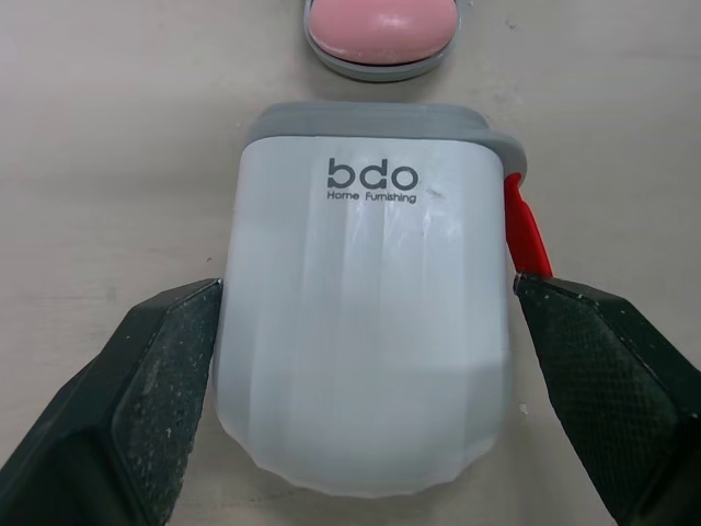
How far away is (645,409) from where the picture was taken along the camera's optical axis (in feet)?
0.198

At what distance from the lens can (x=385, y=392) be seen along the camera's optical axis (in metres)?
0.079

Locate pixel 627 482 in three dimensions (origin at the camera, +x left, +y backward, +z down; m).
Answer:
(-0.042, -0.065, 0.033)

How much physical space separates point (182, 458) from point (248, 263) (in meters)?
0.039

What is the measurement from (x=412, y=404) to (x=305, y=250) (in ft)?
0.121

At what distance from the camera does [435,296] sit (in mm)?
85

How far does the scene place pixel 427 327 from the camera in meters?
0.083

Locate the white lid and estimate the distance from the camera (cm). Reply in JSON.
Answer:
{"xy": [368, 328], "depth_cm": 8.3}

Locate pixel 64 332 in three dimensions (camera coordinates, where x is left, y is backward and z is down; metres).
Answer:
(0.083, -0.123, 0.020)

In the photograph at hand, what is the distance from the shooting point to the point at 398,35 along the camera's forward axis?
13.1cm

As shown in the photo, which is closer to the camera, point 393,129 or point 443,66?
point 393,129

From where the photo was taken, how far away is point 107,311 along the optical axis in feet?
0.409

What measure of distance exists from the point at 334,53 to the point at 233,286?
8.9 centimetres

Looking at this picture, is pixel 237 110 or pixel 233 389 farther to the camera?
pixel 237 110

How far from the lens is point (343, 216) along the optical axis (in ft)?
0.300

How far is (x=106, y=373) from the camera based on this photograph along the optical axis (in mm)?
61

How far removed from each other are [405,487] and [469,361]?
0.026m

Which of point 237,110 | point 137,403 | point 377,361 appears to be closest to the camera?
point 137,403
